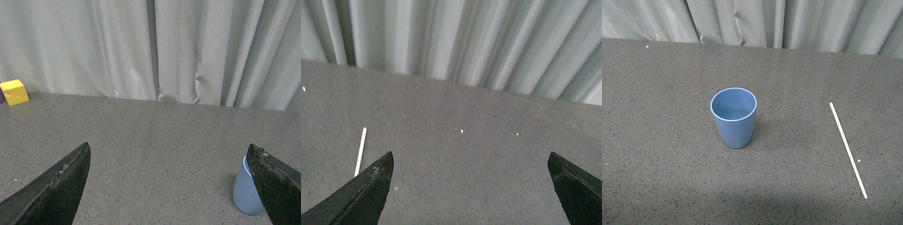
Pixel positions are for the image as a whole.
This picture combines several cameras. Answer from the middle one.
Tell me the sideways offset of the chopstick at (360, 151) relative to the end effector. left by 189 millimetres
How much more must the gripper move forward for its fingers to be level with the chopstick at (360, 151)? around 206 millimetres
